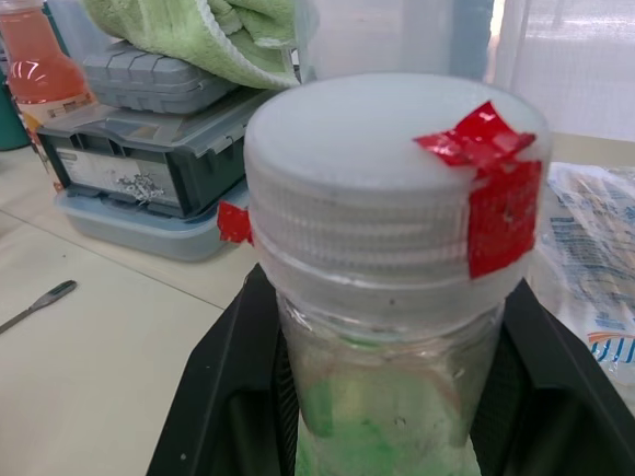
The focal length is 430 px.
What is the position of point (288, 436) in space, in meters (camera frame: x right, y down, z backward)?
(-0.004, 0.030, -0.065)

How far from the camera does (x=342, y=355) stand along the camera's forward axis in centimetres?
5.9

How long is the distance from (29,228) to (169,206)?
0.584 feet

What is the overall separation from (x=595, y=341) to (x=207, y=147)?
28.3cm

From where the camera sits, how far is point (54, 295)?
337 millimetres

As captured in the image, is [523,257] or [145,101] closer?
[523,257]

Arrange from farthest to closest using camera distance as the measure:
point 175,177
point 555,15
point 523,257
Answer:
point 555,15 > point 175,177 > point 523,257

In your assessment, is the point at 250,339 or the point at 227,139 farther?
the point at 227,139

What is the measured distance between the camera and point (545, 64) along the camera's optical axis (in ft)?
1.661

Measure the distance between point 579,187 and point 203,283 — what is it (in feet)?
0.952

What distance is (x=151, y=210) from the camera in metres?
0.364

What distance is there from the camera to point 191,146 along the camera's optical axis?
32.5 cm

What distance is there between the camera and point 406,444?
2.62 inches

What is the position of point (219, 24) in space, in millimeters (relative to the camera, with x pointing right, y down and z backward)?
(-78, -171, -341)

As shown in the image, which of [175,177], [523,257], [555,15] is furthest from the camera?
[555,15]

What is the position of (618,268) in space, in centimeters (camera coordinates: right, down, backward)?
(17.3, 1.8, -24.2)

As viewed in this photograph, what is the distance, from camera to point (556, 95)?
52.2 centimetres

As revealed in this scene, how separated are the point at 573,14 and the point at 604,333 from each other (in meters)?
0.429

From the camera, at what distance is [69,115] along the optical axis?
0.396m

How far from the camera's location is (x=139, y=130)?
0.353 meters

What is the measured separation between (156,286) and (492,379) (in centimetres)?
31.2

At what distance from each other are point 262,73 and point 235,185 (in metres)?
0.098

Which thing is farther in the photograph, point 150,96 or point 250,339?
point 150,96
